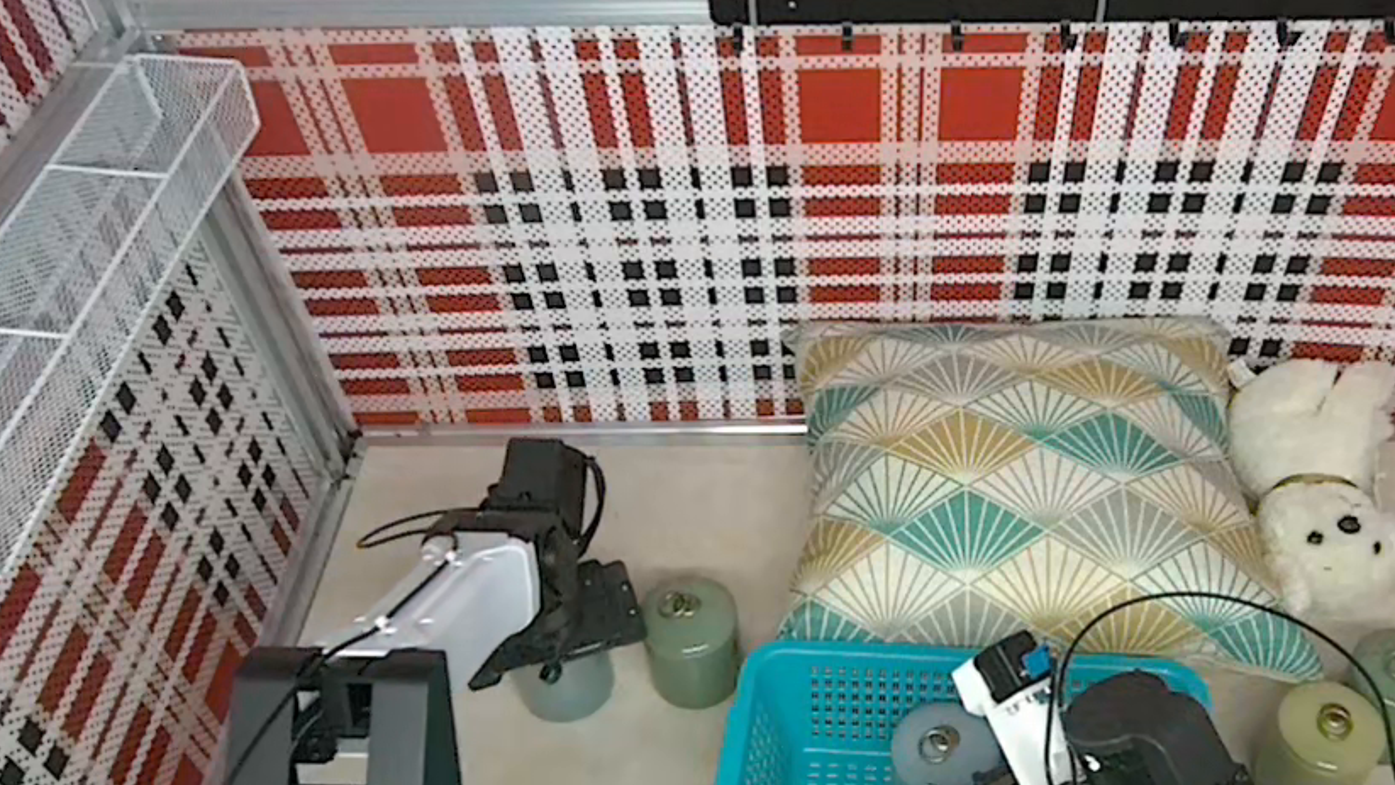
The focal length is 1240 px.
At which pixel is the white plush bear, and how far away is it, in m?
(1311, 445), 1.103 m
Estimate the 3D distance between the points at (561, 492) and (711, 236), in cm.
36.6
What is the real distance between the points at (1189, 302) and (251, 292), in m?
0.85
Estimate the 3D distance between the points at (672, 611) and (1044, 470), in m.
0.32
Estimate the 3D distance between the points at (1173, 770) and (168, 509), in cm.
83.9
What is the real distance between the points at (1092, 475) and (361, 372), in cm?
73.9
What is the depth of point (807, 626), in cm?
95.1
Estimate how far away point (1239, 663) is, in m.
0.96
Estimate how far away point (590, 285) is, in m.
1.17
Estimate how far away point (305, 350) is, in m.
1.19
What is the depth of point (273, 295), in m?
1.12
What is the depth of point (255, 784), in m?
0.55
